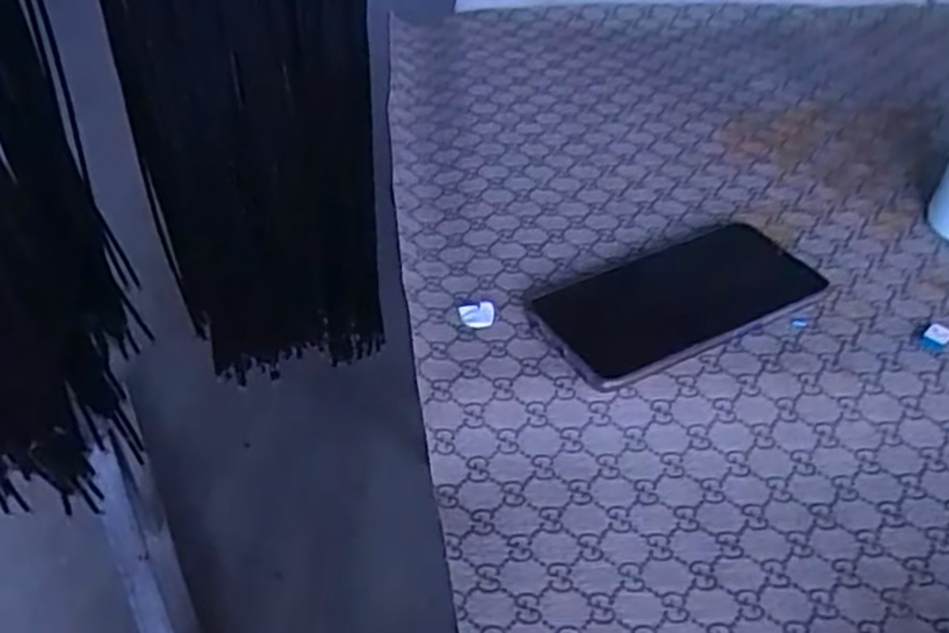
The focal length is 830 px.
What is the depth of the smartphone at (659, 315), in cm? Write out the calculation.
Edges: (556, 348), (795, 257)
Actual size across the view ≈ 14.4 cm
Apparent size = √((795 − 556)² + (348 − 257)²) = 256 px
Depth = focal length × actual size ÷ apparent size = 830 × 14.4 ÷ 256 = 46.7 cm
